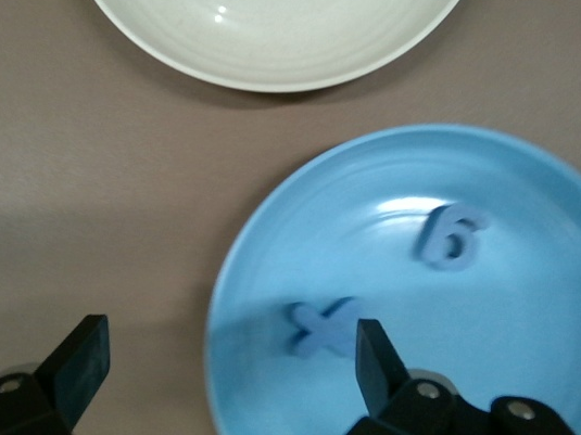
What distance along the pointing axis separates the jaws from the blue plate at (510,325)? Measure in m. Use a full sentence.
The blue plate at (510,325) lies ahead of the gripper tips, along the gripper axis, by 0.036 metres.
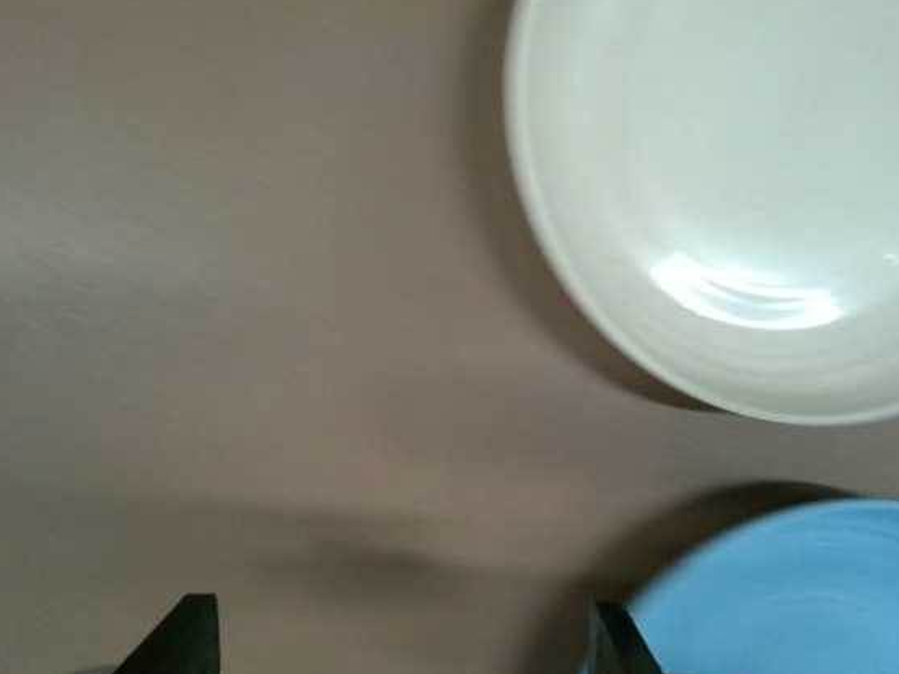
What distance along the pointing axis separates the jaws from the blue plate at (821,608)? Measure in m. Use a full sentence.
The blue plate at (821,608) lies ahead of the gripper tips, along the gripper axis, by 0.061 metres.
